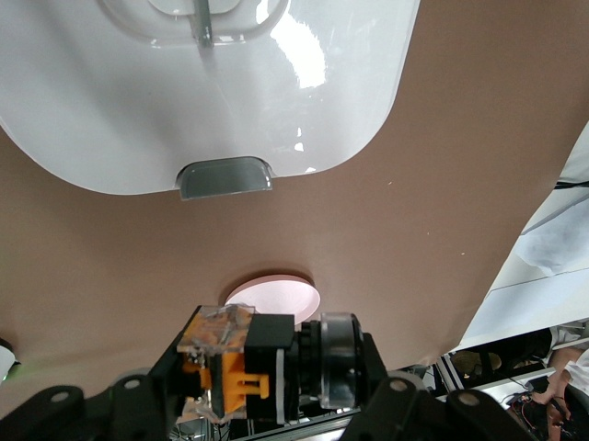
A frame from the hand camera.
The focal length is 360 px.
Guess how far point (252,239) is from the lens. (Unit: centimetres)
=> roughly 53.5 centimetres
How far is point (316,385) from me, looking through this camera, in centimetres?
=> roughly 12.8 centimetres
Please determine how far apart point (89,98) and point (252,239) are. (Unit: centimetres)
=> roughly 36.1 centimetres
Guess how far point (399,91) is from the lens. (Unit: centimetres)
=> roughly 40.2 centimetres
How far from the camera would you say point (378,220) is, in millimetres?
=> roughly 563 millimetres
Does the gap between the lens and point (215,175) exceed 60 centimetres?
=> no
